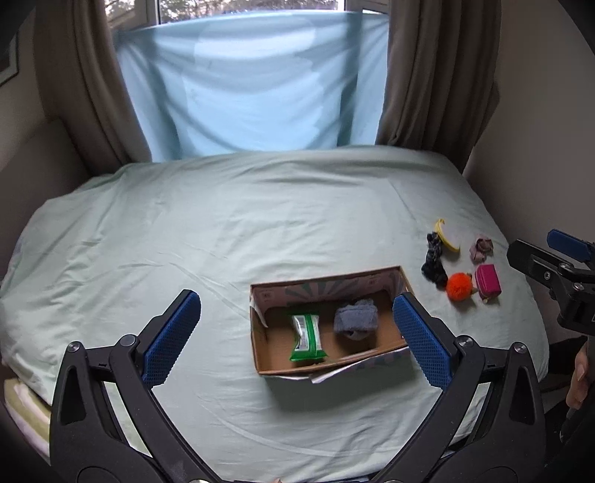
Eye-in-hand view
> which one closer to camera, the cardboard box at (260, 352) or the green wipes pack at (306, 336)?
The cardboard box
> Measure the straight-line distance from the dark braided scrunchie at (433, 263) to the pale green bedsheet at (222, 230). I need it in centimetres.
59 centimetres
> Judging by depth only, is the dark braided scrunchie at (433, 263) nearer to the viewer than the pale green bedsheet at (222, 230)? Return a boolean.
True
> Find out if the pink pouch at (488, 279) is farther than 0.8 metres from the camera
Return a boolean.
False
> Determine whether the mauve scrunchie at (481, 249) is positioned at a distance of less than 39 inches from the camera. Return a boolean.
True
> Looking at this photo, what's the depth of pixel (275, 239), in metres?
0.62 metres
